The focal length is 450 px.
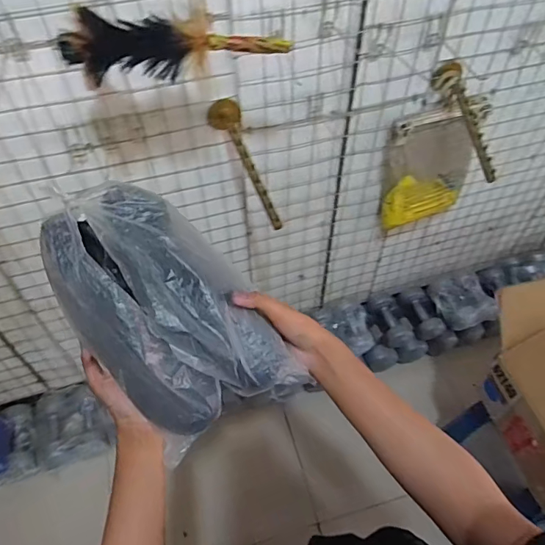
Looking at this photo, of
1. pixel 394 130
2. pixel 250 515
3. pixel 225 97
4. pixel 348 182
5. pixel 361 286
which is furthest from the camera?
pixel 361 286

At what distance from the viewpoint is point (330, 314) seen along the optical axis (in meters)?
1.643

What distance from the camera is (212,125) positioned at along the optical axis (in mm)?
945

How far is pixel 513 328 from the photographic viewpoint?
92.5 centimetres

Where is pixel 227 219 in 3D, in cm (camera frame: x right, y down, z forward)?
(-11.6, -13.7, 117.0)

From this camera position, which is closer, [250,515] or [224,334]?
[224,334]

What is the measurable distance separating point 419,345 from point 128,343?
53.01 inches

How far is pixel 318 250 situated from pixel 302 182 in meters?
0.285

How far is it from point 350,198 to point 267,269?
1.090 feet

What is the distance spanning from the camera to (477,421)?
116.7 cm

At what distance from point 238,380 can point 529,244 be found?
1.624m

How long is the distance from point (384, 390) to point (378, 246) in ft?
3.382

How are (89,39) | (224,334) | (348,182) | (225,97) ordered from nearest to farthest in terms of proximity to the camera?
(224,334) < (89,39) < (225,97) < (348,182)

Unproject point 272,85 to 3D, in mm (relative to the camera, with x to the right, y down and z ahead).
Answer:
(-1, -379, 919)

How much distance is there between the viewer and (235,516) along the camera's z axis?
1.408 meters

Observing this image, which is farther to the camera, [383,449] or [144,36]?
[144,36]

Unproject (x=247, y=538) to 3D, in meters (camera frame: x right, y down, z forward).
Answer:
(-0.077, 0.807, 1.379)

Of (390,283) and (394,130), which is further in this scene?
(390,283)

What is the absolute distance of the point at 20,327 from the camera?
126.6 cm

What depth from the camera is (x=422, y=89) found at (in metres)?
1.029

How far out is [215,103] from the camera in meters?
0.908

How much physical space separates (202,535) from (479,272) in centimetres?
130.4

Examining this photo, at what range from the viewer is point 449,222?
1.502m
